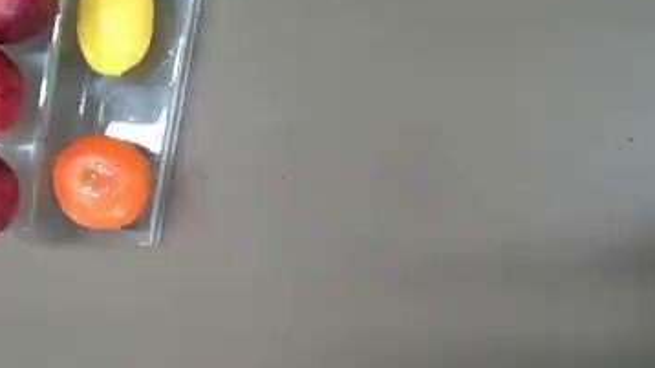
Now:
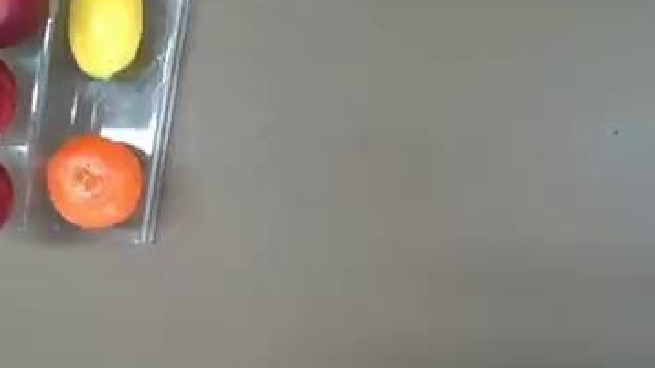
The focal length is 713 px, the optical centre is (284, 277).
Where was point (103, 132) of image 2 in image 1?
[111, 132]
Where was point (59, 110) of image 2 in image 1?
[67, 109]
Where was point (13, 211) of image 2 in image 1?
[19, 211]
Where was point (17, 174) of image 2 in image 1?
[23, 174]
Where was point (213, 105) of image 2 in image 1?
[223, 105]
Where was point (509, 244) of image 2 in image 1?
[521, 252]
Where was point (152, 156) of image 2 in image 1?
[161, 156]
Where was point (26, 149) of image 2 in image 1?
[33, 148]
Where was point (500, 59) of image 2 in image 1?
[516, 64]
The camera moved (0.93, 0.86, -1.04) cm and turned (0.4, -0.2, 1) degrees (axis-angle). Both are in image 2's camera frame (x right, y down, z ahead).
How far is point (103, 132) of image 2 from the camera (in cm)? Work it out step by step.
In image 1: (111, 132)
Lens distortion: small
Corrected for the turn = (111, 132) rotated by (-0.4, 0.2, -1) degrees = (111, 140)
Disparity in x = 111 - 103 = 8 px, too small to triangulate
Estimated depth ≈ 62.4 cm
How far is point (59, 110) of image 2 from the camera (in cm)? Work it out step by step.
In image 1: (67, 109)
Lens distortion: small
Corrected for the turn = (67, 109) rotated by (-0.4, 0.2, -1) degrees = (67, 118)
Disparity in x = 67 - 59 = 8 px, too small to triangulate
Estimated depth ≈ 59.5 cm
